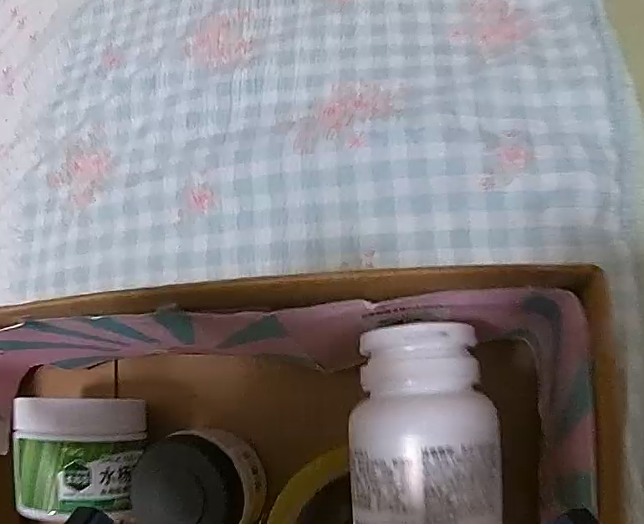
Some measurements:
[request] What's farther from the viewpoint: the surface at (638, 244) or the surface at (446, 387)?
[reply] the surface at (638, 244)
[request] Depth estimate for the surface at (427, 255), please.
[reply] roughly 22.2cm
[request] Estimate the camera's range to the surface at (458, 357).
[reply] roughly 13.9cm
